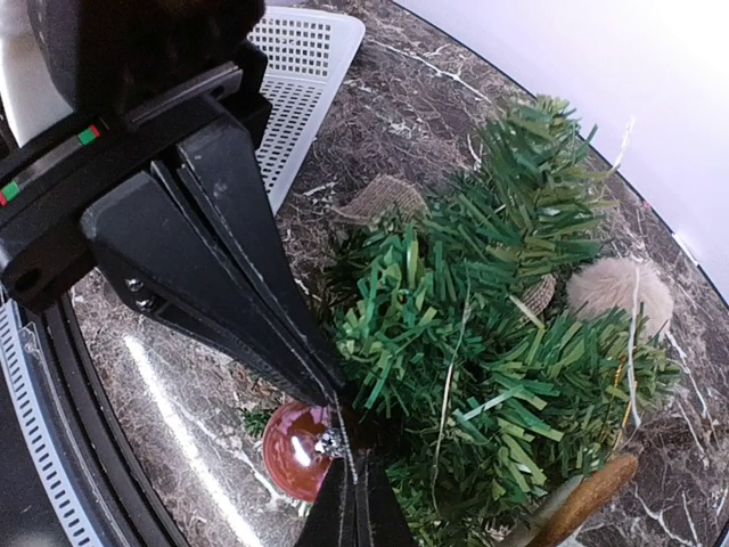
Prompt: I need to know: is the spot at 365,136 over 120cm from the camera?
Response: no

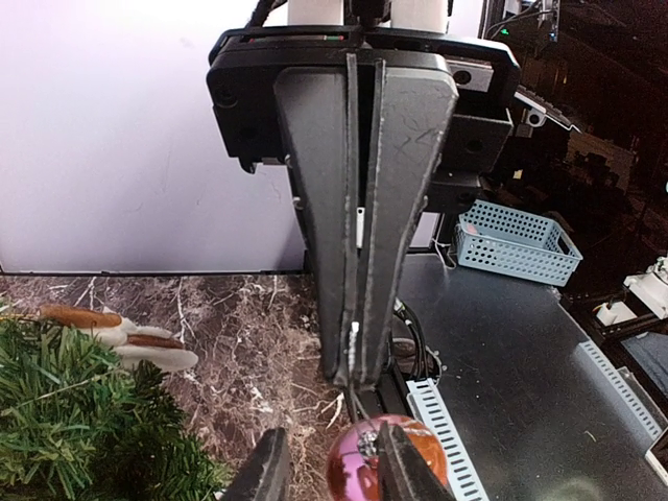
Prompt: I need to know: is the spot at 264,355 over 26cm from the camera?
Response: yes

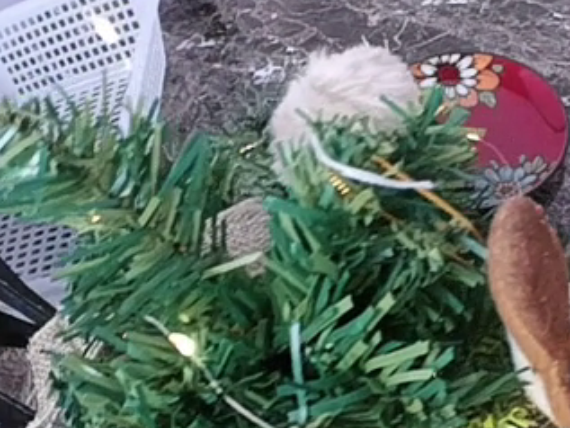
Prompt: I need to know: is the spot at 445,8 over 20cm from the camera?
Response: yes

